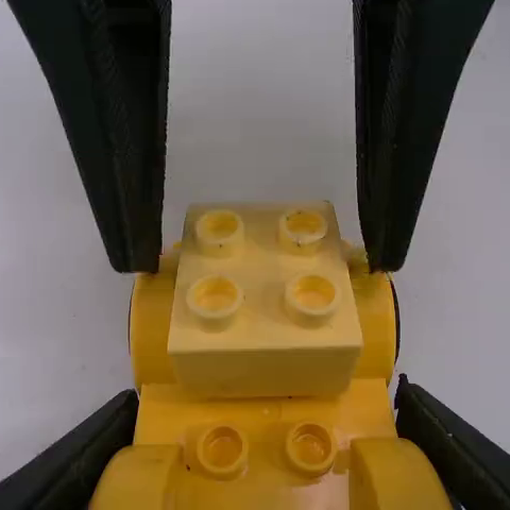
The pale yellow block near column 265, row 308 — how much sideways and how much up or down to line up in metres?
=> left by 0.001, then up by 0.034
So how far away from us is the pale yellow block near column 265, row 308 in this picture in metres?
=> 0.071
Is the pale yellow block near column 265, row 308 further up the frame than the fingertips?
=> yes
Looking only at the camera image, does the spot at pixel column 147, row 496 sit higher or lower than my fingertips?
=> lower
